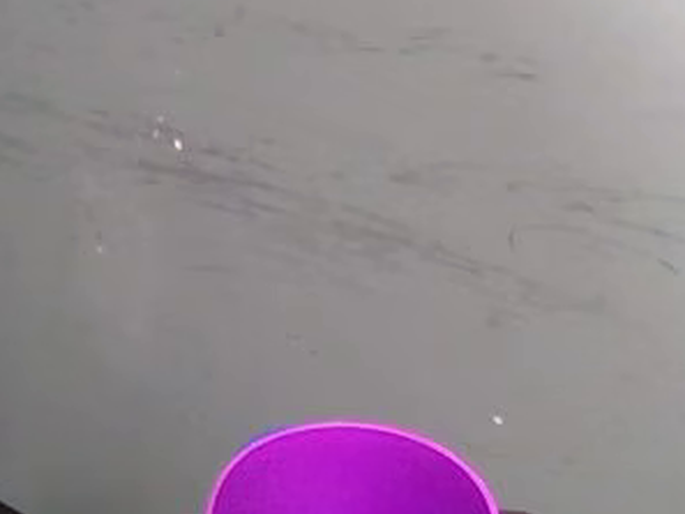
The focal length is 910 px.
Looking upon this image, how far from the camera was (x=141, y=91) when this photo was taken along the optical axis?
789 mm

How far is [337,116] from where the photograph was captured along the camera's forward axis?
26.95 inches

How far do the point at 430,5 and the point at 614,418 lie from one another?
0.997ft

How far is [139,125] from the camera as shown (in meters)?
0.796

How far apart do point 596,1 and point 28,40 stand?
54.3cm

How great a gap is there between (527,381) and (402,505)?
0.479 meters

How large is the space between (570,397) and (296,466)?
0.480 metres

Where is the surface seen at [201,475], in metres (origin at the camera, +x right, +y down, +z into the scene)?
(-0.128, 0.198, 0.813)

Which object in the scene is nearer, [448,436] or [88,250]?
[448,436]

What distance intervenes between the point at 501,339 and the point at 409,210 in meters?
0.113

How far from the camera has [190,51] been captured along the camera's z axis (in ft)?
2.473

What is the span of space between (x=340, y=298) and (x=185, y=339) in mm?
171

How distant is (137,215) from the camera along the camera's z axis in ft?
2.660

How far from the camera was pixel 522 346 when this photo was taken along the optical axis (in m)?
0.630

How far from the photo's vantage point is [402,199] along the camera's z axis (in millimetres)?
665

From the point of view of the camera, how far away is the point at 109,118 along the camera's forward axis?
2.673 feet

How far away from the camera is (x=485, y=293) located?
2.095 ft

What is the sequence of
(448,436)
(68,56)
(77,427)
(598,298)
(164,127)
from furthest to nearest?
(77,427), (68,56), (164,127), (448,436), (598,298)

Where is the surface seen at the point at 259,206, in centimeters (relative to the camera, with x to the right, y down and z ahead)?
(-6.8, -4.1, 73.5)

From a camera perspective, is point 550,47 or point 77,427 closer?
point 550,47

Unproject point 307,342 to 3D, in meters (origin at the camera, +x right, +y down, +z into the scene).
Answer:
(-0.029, 0.068, 0.728)

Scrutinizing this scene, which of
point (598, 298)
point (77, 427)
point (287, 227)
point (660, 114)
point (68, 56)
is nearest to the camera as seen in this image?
point (660, 114)

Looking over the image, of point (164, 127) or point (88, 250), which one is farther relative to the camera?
point (88, 250)
